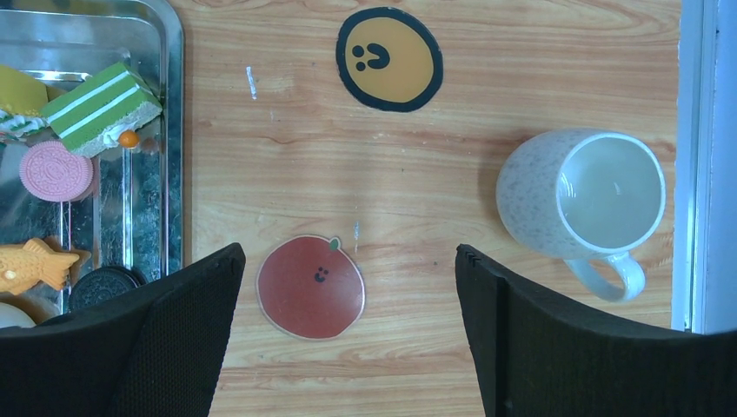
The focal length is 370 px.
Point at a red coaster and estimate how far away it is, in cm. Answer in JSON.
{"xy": [311, 287], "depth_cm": 30.0}
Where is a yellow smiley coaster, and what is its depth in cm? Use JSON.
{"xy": [388, 59], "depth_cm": 30.3}
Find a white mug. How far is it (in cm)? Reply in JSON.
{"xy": [582, 195], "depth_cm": 30.1}
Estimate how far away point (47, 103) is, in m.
0.251
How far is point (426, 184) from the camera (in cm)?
31.0
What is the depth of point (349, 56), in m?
0.300
